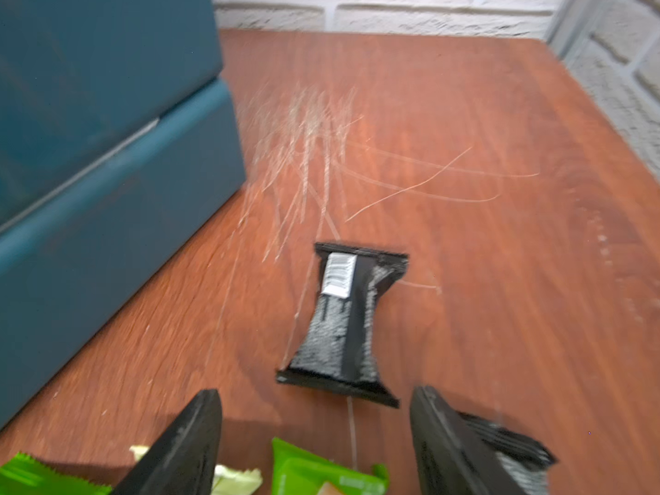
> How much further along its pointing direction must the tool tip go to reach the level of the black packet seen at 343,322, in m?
about 0.042 m
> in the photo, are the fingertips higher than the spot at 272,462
yes
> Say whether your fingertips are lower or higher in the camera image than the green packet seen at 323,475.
higher
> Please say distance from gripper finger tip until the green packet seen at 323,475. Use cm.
about 3.8 cm
